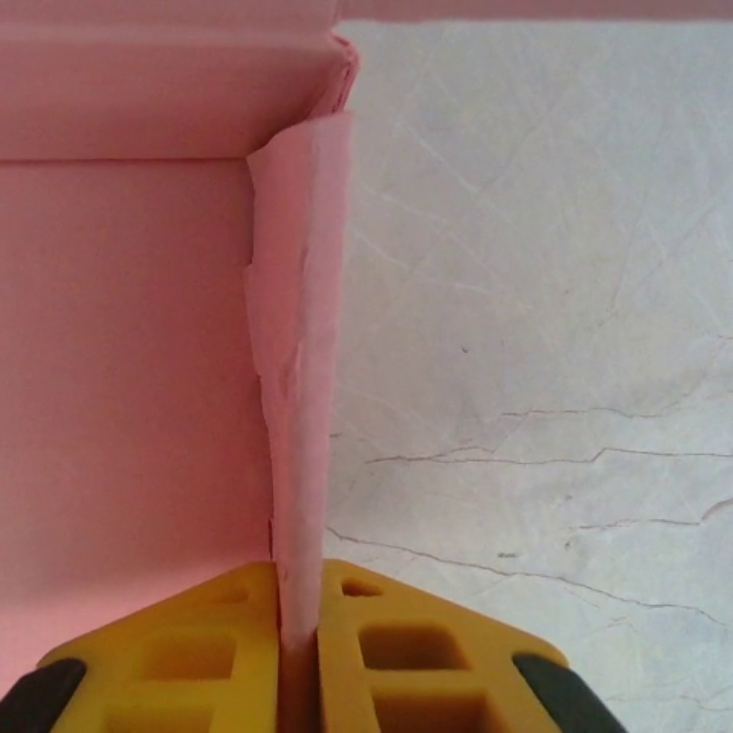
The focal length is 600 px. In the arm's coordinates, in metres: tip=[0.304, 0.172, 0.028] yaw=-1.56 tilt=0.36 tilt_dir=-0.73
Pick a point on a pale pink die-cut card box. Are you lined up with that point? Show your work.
Pale pink die-cut card box: at (74, 205)
Going straight down, the gripper lands at: (272, 543)
Error right in the picture ≈ -0.029 m
Error up in the picture ≈ 0.059 m
Picture right, in the arm's axes = (cos(yaw), sin(yaw)) = (cos(-1.56), sin(-1.56)) = (0.011, -1.000)
Picture up, in the arm's axes = (-sin(yaw), cos(yaw)) = (1.000, 0.011)
Move = error right × picture right + error up × picture up = -0.029 × (0.011, -1.000) + 0.059 × (1.000, 0.011) = (0.059, 0.030) m
New position = tip + move = (0.304, 0.172) + (0.059, 0.030) = (0.363, 0.202) m
Distance to move = √(0.059² + 0.030²) = 0.066 m
Lined up (within 0.02 m)? 0.066 ≥ 0.02, so no
